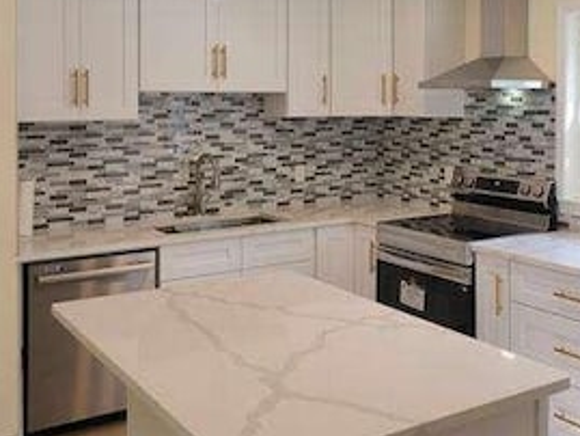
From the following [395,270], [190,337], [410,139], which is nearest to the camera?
[190,337]

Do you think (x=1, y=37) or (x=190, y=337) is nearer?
(x=190, y=337)

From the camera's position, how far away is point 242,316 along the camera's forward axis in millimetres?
2400

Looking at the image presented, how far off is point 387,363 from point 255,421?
0.44m

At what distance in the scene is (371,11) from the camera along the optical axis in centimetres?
444

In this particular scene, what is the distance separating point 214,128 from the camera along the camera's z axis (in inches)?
186

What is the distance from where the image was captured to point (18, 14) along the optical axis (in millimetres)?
3608

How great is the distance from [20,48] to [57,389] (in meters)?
1.54

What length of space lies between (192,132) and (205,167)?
0.22 m

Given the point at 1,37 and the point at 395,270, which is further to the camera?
the point at 395,270

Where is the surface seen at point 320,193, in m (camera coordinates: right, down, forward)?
(0.21, -0.17, 5.13)

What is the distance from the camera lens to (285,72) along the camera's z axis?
4.41 meters

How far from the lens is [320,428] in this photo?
1555 mm

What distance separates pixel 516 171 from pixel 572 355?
4.16ft

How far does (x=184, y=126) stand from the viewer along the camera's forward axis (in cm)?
464

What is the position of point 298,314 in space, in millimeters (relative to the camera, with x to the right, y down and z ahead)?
(34, 280, 2405)

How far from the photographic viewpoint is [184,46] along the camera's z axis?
161 inches

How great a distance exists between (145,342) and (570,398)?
1898mm

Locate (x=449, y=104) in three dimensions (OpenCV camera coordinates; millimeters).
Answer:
(922, -653, 4393)

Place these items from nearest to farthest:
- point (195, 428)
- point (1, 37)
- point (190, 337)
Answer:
point (195, 428), point (190, 337), point (1, 37)

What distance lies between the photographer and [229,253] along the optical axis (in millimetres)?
4155

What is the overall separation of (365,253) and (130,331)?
2.36 meters

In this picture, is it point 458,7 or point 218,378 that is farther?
point 458,7
